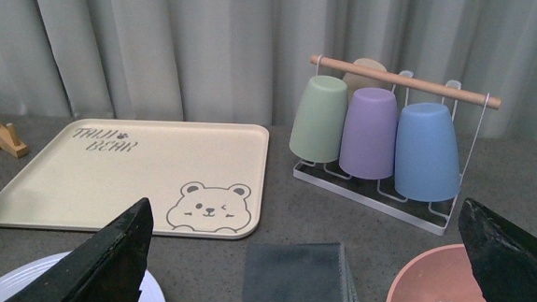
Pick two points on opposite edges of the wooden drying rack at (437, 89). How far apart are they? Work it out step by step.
Physical size ~ 26.0 cm
Edges: (311, 57), (499, 104)
Apparent size = sqrt((499 - 311)**2 + (104 - 57)**2) = 194 px
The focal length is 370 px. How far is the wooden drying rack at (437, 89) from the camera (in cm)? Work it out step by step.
Depth = focal length * physical size / apparent size = 370 * 26.0 / 194 = 49.6 cm
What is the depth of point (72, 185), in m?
0.568
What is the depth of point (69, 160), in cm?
62.4
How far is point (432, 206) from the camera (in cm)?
51.5
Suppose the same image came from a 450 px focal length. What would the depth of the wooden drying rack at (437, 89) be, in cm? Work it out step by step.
Depth = focal length * physical size / apparent size = 450 * 26.0 / 194 = 60.3 cm
